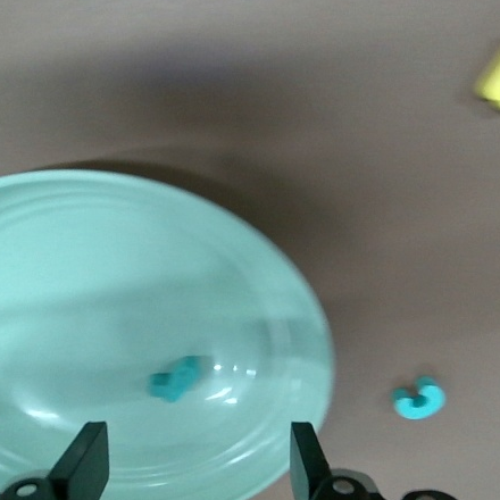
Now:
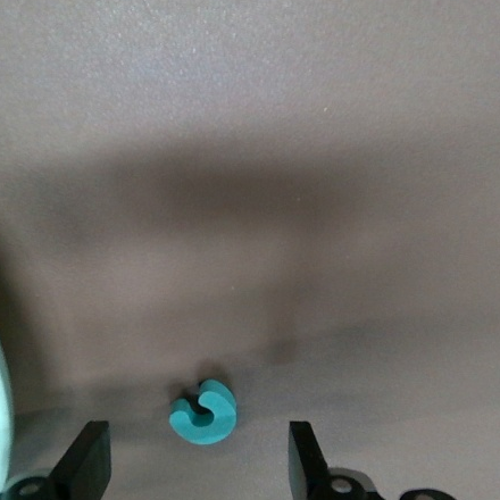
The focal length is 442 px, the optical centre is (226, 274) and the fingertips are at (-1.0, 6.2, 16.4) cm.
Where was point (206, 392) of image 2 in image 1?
[422, 385]
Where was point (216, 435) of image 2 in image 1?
[431, 410]
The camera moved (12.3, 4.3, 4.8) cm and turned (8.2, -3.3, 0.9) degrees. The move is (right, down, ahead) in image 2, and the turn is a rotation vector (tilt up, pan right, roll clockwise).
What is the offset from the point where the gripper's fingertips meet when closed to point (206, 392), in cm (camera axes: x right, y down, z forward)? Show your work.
Same point in image 1: (422, 385)
Lens distortion: small
Corrected for the turn = (422, 385) rotated by (-8.2, 3.3, -0.9) degrees = (466, 456)
Shift in x = 466 - 206 = 260 px
Pixels from centre = 466 - 226 = 240 px
Depth = (focal length * move right - pixels from centre * move ahead) / shift = (442 * 12.3 - 240 * 4.8) / 260 = (5436.6 - 1152) / 260 = 4284.6 / 260 = 16.5 cm
Right of the camera = (x - centre x) * depth / focal length = (206 - 226) * 16.5 / 442 = -0.7 cm
Down from the camera = (y - centre y) * depth / focal length = (392 - 274) * 16.5 / 442 = 4.4 cm
From the fingertips = (right, down, depth) - fingertips = (-0.7, 4.4, 16.5) - (-1.0, 6.2, 16.4) = (0.3, -1.8, 0.1) cm
Between the fingers? maybe
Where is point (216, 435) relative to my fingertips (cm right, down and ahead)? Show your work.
Same point in image 1: (431, 410)
Lens distortion: small
Corrected for the turn = (431, 410) rotated by (-8.2, 3.3, -0.9) degrees = (479, 485)
Shift in x = 479 - 216 = 263 px
Pixels from centre = 479 - 226 = 253 px
Depth = (focal length * move right - pixels from centre * move ahead) / shift = (442 * 12.3 - 253 * 4.8) / 263 = (5436.6 - 1214.4) / 263 = 4222.2 / 263 = 16.1 cm
Right of the camera = (x - centre x) * depth / focal length = (216 - 226) * 16.1 / 442 = -0.4 cm
Down from the camera = (y - centre y) * depth / focal length = (435 - 274) * 16.1 / 442 = 5.9 cm
From the fingertips = (right, down, depth) - fingertips = (-0.4, 5.9, 16.1) - (-1.0, 6.2, 16.4) = (0.6, -0.3, -0.3) cm
Between the fingers? yes
